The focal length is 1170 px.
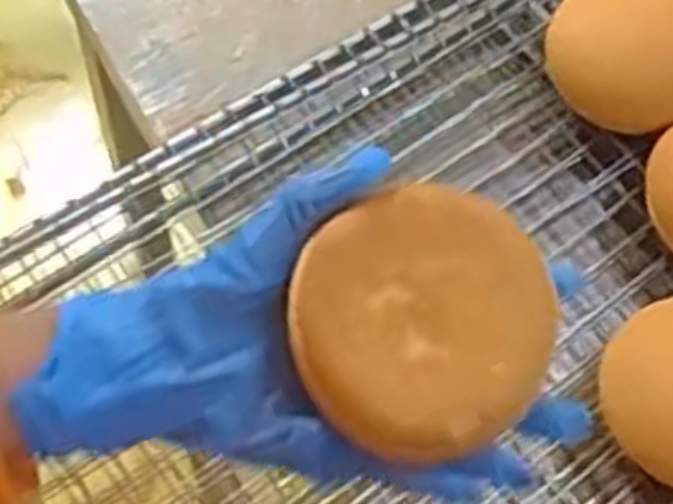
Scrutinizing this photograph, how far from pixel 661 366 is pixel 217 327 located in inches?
9.49

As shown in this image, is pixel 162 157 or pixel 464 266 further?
pixel 162 157

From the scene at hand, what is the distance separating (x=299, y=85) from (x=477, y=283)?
0.920 feet

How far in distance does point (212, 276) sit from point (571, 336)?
262 mm

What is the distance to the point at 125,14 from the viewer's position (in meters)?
0.71

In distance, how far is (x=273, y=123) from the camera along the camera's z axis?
0.65 m

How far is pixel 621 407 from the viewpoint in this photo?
562 mm

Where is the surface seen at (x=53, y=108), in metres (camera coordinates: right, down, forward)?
(-0.401, -0.206, 1.696)

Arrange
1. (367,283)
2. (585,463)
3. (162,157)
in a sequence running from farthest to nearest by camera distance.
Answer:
(162,157) > (585,463) > (367,283)

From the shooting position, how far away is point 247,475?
1.860ft

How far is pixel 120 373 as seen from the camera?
43.8 centimetres

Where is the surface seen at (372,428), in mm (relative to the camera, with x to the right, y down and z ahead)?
(13, 62, 415)

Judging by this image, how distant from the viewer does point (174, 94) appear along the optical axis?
681 mm

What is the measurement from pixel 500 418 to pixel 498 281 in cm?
4.9

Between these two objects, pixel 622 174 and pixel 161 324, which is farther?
pixel 622 174

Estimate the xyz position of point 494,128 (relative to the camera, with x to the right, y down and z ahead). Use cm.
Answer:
(9.1, -7.1, 66.7)

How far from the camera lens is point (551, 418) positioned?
0.44 meters

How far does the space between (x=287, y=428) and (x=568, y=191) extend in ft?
0.95

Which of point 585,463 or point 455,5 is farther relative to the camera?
point 455,5

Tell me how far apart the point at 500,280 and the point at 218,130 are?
278 mm

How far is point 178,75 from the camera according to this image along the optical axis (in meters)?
0.69

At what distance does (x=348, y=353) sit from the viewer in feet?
1.34

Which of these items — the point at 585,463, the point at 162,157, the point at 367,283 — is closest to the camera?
the point at 367,283
